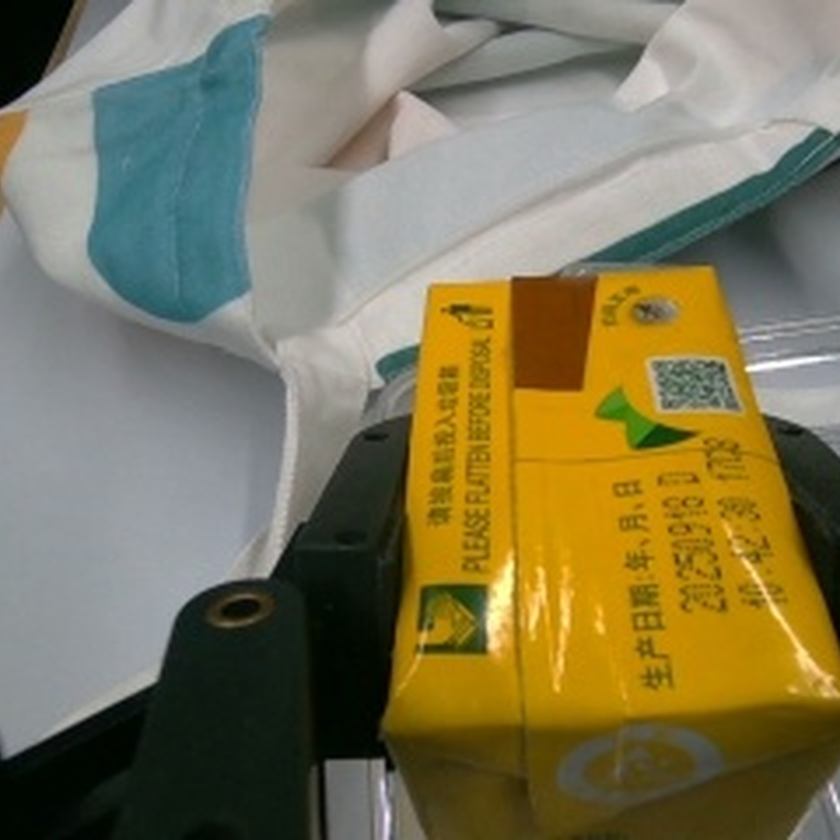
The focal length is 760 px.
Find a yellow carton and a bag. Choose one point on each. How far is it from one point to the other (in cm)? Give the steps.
Yellow carton: pixel (624, 701), depth: about 6.4 cm
Bag: pixel (281, 159), depth: about 25.3 cm
Offset in the image plane: about 14.0 cm
Depth offset = 25.3 - 6.4 = 18.9 cm
Straight-line distance = sqrt(offset in the image plane^2 + depth offset^2) = sqrt(14.0^2 + 18.9^2) = 23.5 cm
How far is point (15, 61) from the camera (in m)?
1.287
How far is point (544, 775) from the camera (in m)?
0.068
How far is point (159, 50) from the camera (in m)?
0.255
